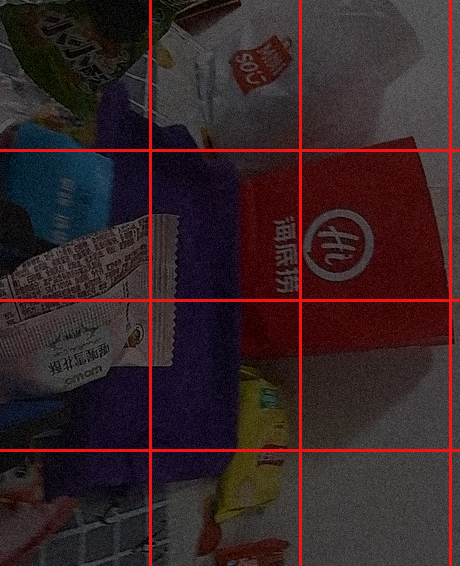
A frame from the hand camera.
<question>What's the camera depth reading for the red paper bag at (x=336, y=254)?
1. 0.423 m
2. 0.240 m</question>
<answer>1. 0.423 m</answer>
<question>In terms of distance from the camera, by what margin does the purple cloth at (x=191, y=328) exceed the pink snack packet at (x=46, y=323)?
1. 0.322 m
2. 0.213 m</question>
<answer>1. 0.322 m</answer>
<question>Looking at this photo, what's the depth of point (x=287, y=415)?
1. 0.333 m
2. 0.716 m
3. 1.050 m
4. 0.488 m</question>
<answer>4. 0.488 m</answer>
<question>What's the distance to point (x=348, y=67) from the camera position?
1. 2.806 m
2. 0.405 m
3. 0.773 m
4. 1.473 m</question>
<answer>2. 0.405 m</answer>
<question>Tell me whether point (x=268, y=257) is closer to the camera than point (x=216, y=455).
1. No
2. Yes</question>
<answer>1. No</answer>
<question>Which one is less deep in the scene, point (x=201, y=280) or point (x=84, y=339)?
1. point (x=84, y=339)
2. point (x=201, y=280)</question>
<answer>1. point (x=84, y=339)</answer>
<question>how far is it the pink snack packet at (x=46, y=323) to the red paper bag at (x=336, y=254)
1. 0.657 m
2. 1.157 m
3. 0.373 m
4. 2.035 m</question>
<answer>3. 0.373 m</answer>
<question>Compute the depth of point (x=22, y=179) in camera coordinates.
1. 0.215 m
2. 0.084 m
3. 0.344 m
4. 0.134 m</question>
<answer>1. 0.215 m</answer>
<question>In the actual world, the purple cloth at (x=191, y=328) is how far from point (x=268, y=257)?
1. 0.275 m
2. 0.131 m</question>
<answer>2. 0.131 m</answer>
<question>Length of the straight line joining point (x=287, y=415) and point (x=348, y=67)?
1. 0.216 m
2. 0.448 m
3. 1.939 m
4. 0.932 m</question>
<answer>2. 0.448 m</answer>
